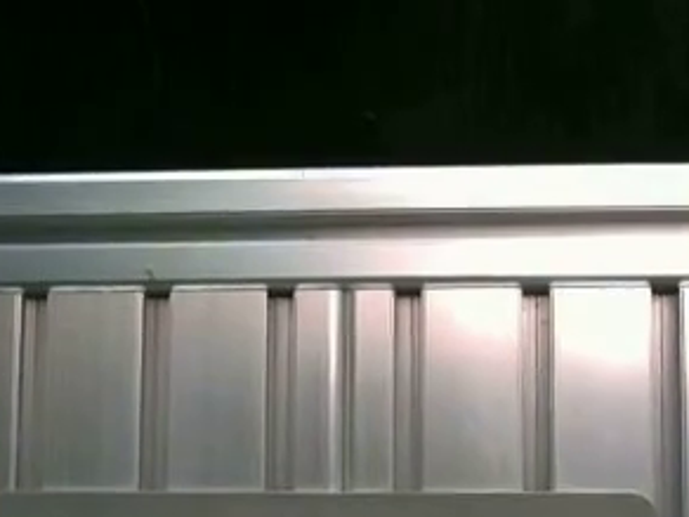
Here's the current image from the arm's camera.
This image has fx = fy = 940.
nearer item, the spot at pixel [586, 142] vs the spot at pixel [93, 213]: spot at pixel [93, 213]
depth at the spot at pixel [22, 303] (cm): 31.1
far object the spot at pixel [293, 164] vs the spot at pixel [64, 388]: spot at pixel [293, 164]
